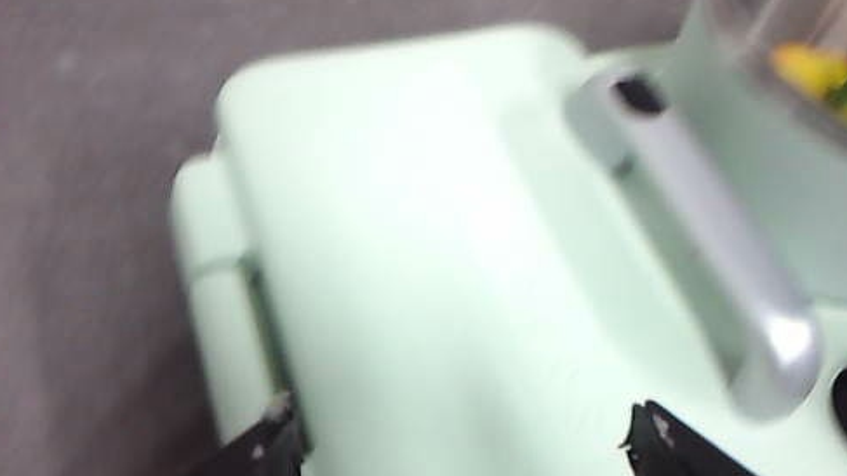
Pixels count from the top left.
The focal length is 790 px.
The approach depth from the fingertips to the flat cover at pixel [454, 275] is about 5.9 inches.
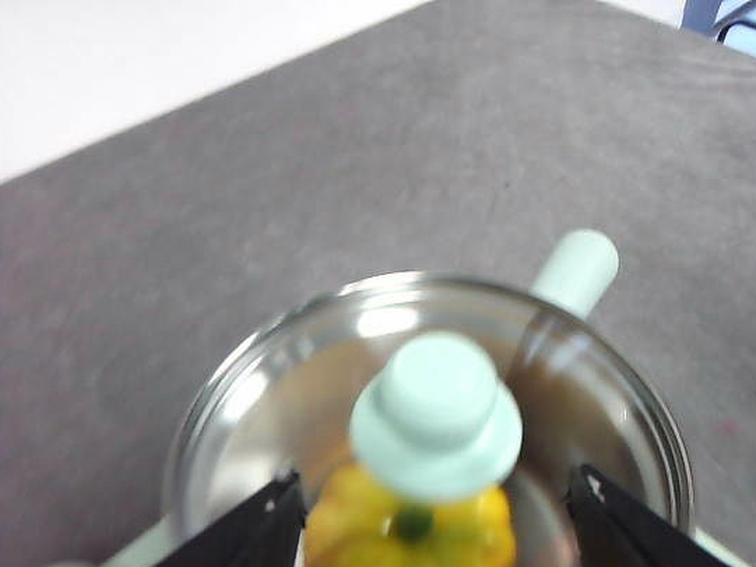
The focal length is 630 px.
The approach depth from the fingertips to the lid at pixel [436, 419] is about 1.6 inches.
